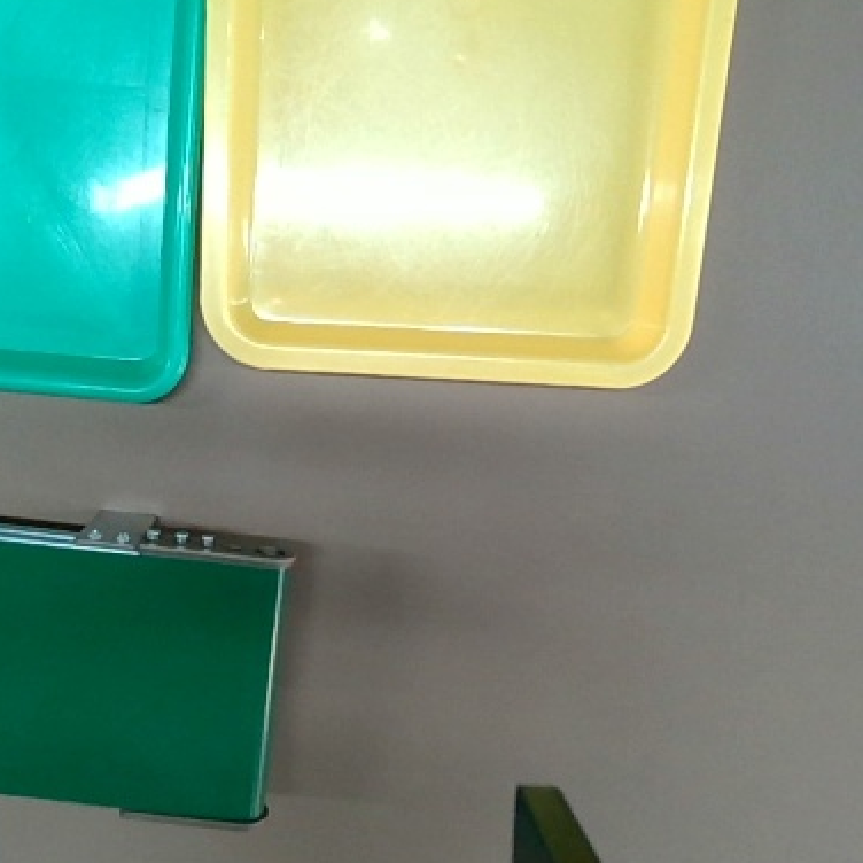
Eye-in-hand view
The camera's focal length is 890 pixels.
* **wrist cam up-down from the gripper axis to the yellow tray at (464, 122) (inches; positive means down):** -8.6
* **lateral gap from the fingertips to the yellow tray (inches; positive means right):** 3.6
* **the yellow tray forward offset from the fingertips along the gripper's pointing direction (inches):** 13.5
